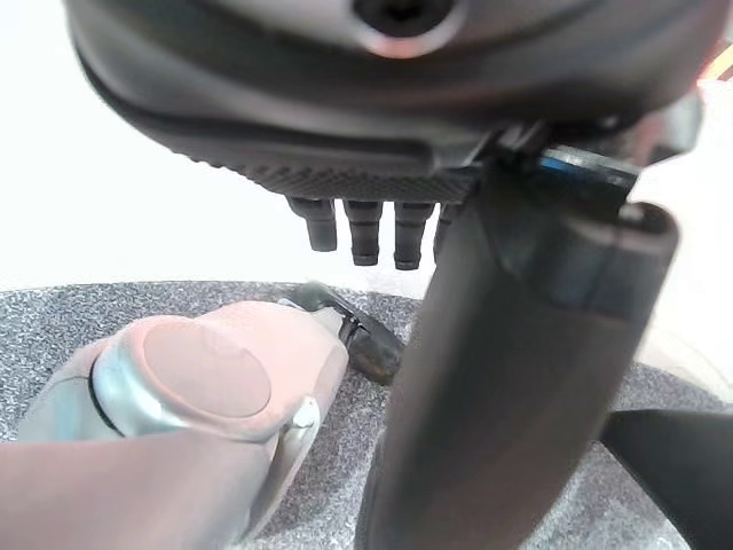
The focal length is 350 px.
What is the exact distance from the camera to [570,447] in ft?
0.20

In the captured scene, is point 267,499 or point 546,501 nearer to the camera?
point 546,501

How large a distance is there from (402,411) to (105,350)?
0.12m

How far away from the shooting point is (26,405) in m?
0.43

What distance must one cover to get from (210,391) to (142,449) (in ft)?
0.13

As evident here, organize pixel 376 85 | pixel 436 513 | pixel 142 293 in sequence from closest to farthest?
1. pixel 376 85
2. pixel 436 513
3. pixel 142 293

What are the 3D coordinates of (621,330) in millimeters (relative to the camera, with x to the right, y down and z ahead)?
(35, 6, 51)

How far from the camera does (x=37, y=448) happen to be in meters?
0.08

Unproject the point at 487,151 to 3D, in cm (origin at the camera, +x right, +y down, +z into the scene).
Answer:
(1.7, -2.3, 5.7)

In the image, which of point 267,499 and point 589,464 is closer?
point 267,499

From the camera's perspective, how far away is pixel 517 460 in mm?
62

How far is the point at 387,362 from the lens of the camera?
0.45 meters

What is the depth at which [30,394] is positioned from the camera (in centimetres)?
43.5

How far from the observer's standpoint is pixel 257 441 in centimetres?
14.7

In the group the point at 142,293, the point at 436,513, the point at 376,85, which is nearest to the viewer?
the point at 376,85

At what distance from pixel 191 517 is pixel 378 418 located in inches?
15.71

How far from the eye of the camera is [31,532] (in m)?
0.07

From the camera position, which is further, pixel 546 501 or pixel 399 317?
pixel 399 317

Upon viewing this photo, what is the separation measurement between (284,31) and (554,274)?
0.156 ft

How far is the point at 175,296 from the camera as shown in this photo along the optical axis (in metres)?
0.46

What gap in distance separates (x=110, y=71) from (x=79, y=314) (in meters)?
0.53

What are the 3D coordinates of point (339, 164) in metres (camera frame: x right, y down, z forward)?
(-0.008, -0.022, 0.061)

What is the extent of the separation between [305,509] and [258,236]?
371 mm
